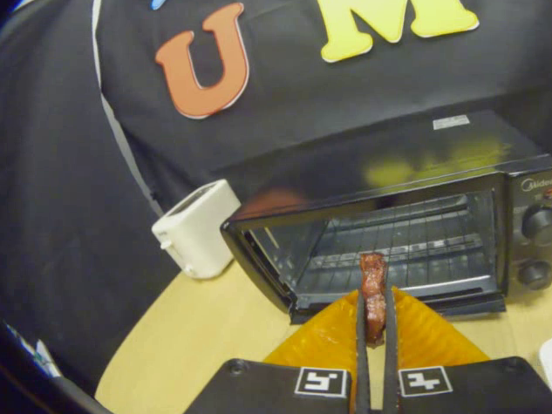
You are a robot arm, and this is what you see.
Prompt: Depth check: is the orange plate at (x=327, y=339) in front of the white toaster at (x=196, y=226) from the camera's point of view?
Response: yes

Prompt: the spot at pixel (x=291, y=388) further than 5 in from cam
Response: no

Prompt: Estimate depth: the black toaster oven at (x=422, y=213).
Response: around 15.5 in

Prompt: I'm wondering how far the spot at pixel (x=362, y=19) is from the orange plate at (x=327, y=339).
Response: around 24.8 in

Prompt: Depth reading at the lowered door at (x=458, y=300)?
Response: around 9.7 in

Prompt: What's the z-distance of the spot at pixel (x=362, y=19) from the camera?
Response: around 17.9 in

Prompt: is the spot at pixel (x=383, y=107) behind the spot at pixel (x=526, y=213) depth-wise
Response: yes

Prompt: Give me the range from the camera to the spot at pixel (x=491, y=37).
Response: around 13.5 in

